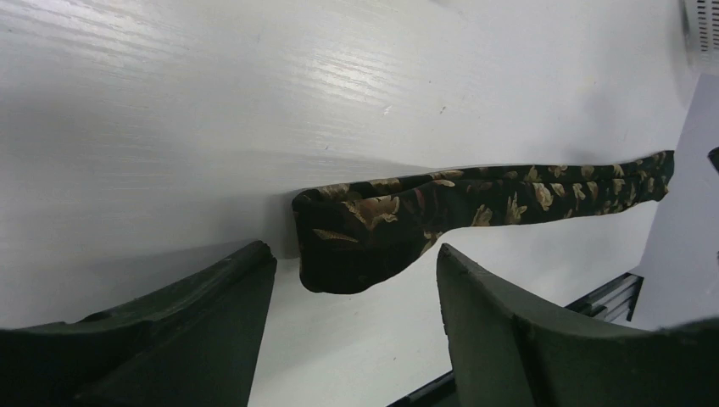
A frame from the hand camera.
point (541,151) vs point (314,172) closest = point (314,172)
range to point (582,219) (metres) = 0.400
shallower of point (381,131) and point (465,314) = point (465,314)
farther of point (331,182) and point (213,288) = point (331,182)
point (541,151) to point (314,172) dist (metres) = 0.214
